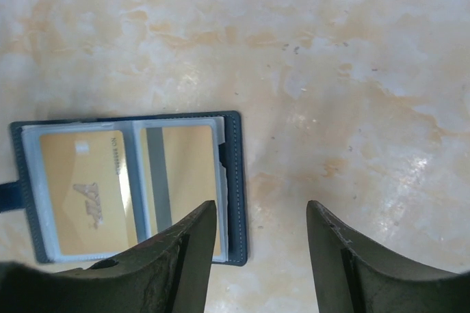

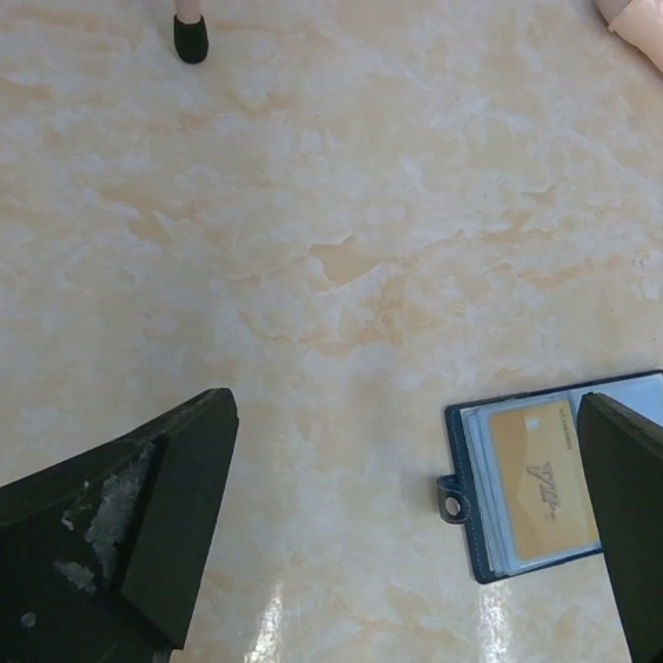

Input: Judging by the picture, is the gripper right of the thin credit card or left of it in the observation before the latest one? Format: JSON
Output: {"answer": "right"}
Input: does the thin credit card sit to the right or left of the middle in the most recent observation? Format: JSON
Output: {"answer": "right"}
